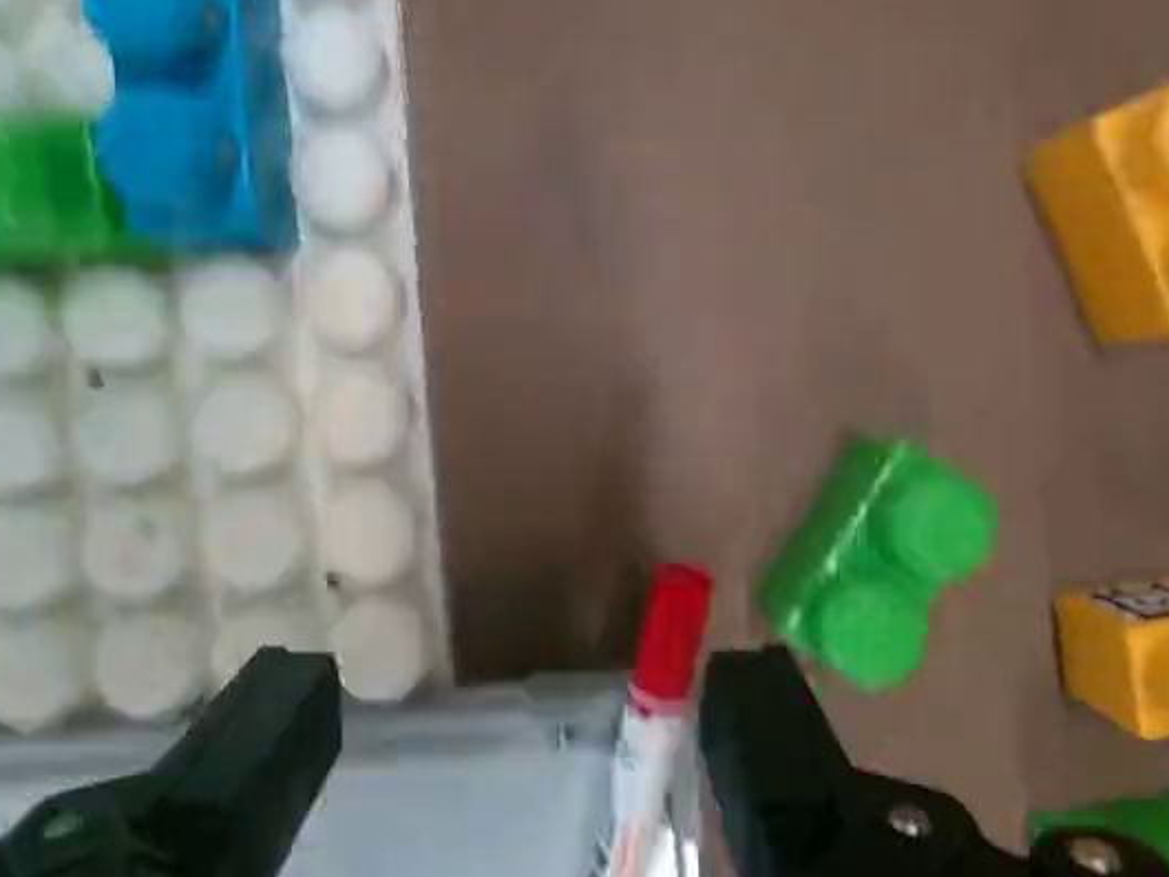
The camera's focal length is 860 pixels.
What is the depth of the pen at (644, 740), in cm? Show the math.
Physical span ≈ 1.6 cm
Edge pixels: (616, 734), (677, 748)
Span in the image = √((677 - 616)² + (748 - 734)²) = 63 px
Distance = focal length · physical span / span in the image = 860 · 1.6 / 63 = 21.8 cm
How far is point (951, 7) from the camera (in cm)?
26.1
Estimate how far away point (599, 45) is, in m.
0.26
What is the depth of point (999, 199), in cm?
26.3
